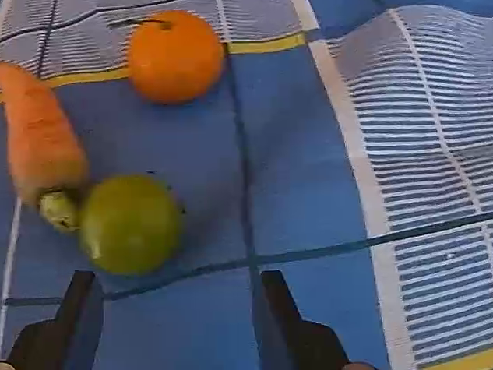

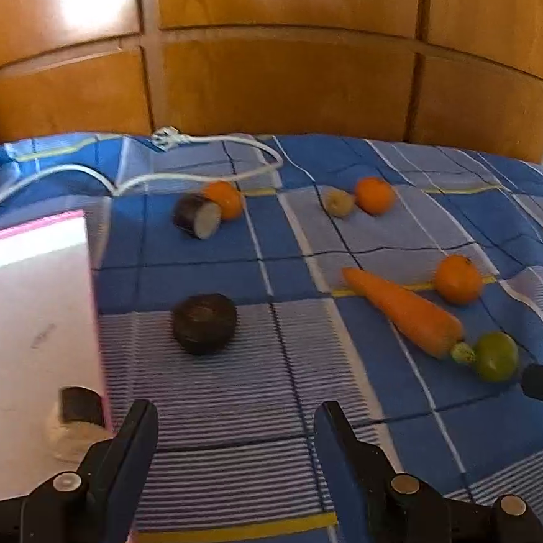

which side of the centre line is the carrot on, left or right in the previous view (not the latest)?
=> left
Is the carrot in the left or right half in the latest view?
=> right
